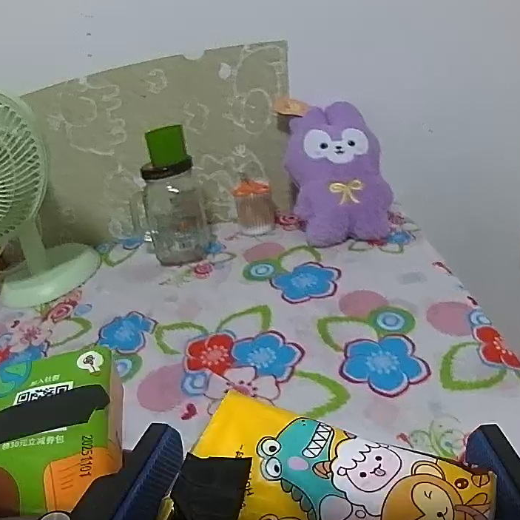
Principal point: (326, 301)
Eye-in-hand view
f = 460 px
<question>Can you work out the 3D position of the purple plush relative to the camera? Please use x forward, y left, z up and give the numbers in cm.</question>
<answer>(60.2, -1.4, 21.8)</answer>
